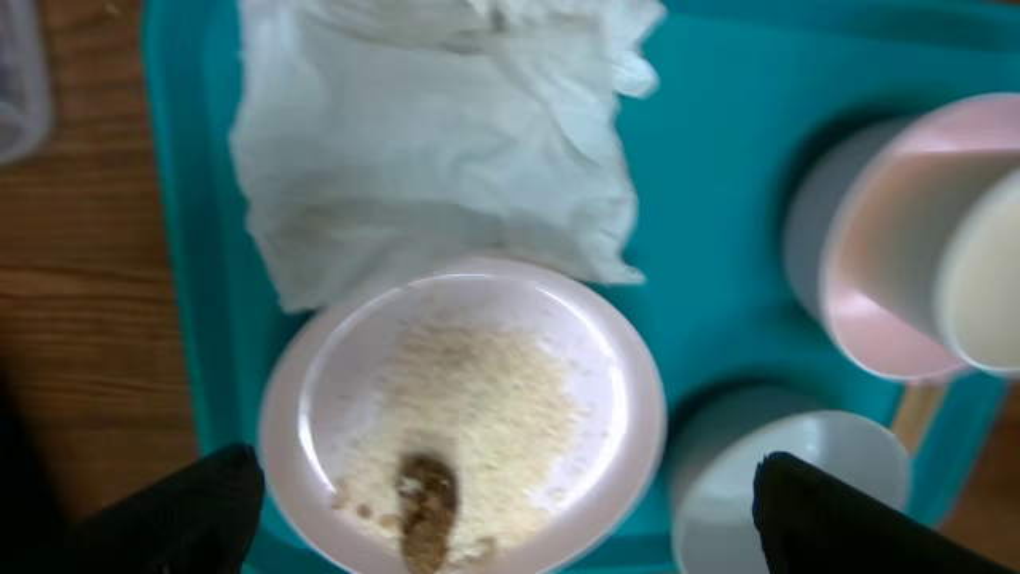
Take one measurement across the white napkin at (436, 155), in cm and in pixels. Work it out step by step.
Physical size ≈ 15.0 cm
Endpoints: (235, 155), (622, 155)
Size in pixels = 622 - 235 = 387 px
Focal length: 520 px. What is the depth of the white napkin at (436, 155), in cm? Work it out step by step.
Depth = focal length × physical size / size in pixels = 520 × 15.0 / 387 = 20.2 cm
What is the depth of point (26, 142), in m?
0.191
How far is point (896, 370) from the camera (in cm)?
22.9
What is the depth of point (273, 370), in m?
0.237
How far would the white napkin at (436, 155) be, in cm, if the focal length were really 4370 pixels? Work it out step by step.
Depth = focal length × physical size / size in pixels = 4370 × 15.0 / 387 = 169.4 cm
